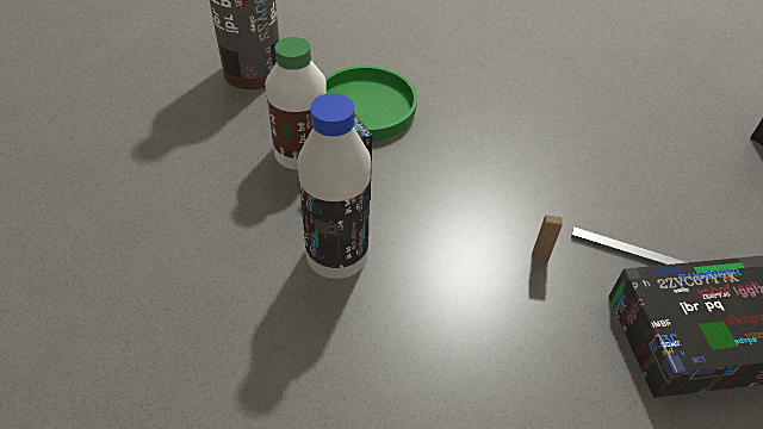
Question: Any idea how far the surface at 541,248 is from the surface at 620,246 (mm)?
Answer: Approximately 79 millimeters.

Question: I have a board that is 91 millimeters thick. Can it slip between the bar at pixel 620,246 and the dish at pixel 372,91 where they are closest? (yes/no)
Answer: Yes.

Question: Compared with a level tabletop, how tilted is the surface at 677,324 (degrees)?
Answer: Approximately 0 deg.

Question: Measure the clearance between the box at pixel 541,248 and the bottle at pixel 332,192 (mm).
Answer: Approximately 143 millimeters.

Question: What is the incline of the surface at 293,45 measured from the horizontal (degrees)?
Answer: Approximately 0 deg.

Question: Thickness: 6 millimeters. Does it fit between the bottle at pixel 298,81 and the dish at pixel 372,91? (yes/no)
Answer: Yes.

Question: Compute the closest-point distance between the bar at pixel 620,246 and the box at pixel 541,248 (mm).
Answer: Approximately 32 millimeters.

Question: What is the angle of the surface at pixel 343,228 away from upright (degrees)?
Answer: Approximately 0 deg.

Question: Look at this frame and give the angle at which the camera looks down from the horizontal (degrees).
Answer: Approximately 49 deg.

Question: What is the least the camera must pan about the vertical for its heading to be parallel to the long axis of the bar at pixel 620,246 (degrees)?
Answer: Approximately 70 deg.

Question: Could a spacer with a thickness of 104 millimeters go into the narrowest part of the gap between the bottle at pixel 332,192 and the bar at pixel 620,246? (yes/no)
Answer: Yes.

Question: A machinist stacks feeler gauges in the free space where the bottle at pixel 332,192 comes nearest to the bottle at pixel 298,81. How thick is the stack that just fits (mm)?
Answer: Approximately 81 millimeters.

